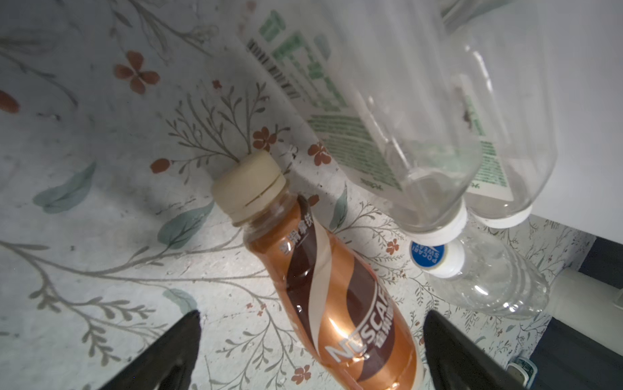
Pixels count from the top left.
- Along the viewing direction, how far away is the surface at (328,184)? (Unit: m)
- 0.147 m
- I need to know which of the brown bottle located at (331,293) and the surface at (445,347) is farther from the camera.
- the brown bottle located at (331,293)
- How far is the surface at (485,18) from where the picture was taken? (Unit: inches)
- 3.4 in
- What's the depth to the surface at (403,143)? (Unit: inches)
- 3.2 in
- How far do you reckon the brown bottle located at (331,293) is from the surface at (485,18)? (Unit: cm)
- 12.1 cm
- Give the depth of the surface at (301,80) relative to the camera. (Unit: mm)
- 85 mm
